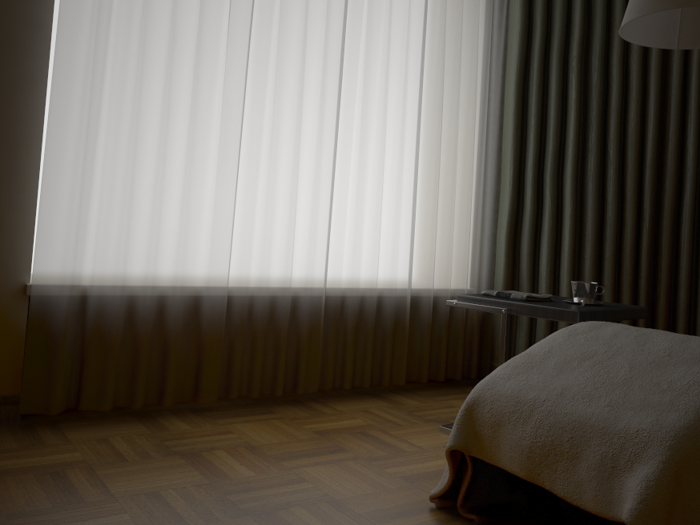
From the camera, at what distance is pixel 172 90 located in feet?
8.69

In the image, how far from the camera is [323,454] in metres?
2.37

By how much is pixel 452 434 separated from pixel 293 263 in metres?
1.35

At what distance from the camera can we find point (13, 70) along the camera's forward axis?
7.98 ft

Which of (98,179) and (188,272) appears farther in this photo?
(188,272)

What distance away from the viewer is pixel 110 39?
255 cm

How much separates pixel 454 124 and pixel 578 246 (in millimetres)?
870

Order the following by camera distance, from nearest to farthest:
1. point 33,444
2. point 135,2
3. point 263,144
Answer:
point 33,444 < point 135,2 < point 263,144

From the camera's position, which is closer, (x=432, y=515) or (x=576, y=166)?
(x=432, y=515)

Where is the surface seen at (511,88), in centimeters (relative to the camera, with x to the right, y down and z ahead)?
(82, -88, 350)

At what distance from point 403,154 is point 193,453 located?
63.6 inches

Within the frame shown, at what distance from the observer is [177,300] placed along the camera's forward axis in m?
2.70

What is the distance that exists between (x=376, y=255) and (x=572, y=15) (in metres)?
1.59

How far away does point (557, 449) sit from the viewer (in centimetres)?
161

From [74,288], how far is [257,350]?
2.49ft

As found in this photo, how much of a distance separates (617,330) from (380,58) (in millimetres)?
1764

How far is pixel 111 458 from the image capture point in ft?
7.31

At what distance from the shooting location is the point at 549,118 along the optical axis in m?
3.47

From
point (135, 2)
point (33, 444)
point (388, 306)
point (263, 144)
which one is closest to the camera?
point (33, 444)

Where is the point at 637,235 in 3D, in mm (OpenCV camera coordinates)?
(1434, -133, 3492)

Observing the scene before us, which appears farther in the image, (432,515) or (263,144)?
(263,144)

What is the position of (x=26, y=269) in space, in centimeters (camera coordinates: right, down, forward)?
(-113, 2, 251)

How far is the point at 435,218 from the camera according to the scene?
3.36 metres
